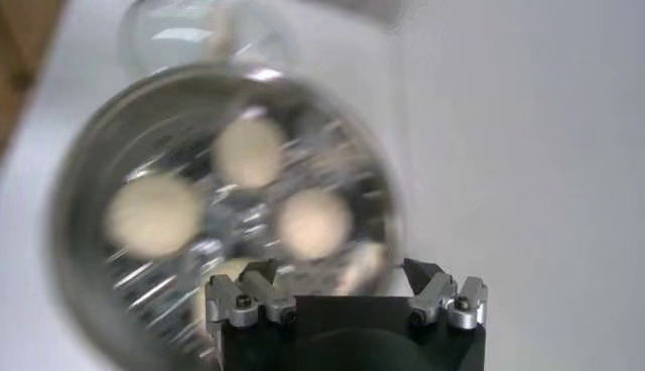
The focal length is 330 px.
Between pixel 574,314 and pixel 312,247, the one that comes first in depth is pixel 312,247.
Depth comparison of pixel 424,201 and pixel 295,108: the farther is pixel 424,201.
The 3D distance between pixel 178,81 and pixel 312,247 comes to 20 cm.
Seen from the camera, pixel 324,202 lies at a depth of 34 cm.
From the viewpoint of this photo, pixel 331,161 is 38 cm away.
